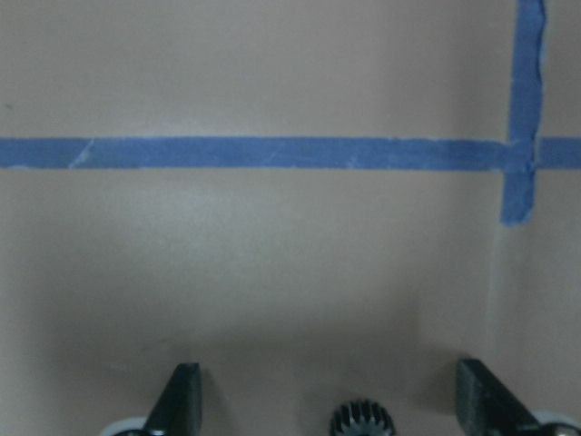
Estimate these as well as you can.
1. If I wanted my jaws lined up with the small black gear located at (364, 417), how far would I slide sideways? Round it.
right by 0.01 m
